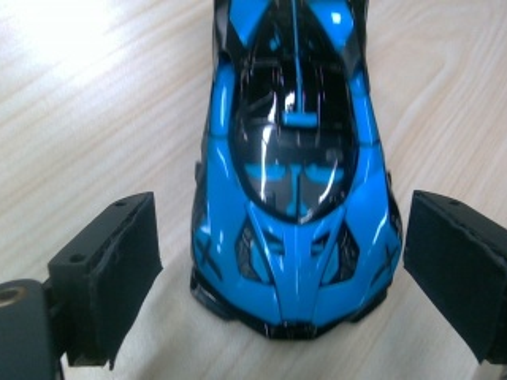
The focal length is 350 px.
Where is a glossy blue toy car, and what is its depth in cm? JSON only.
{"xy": [297, 247], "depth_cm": 10.6}
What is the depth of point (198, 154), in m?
0.145
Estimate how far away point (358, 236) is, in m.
0.108
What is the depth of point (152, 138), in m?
0.148
